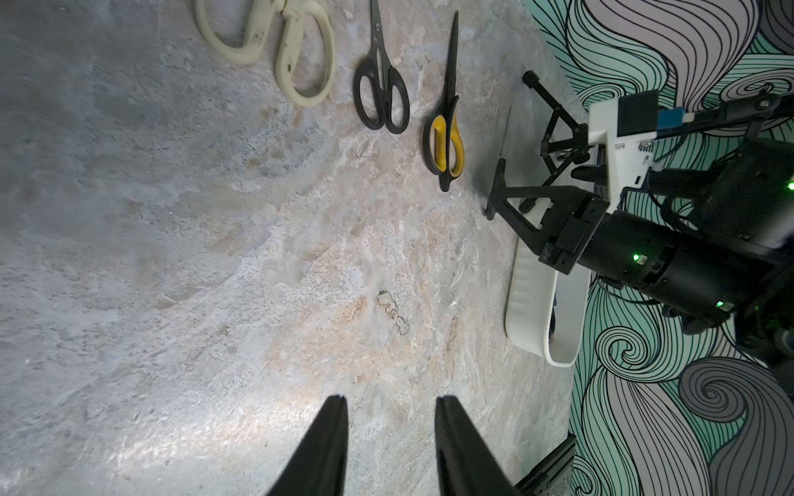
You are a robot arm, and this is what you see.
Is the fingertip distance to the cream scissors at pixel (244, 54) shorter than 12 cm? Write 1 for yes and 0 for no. 0
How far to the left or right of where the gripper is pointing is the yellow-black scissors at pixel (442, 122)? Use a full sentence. To be in line with the yellow-black scissors at pixel (442, 122), the fingertips should slide 5.2 cm to the right.
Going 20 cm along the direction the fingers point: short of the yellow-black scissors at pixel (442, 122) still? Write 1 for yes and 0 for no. 1
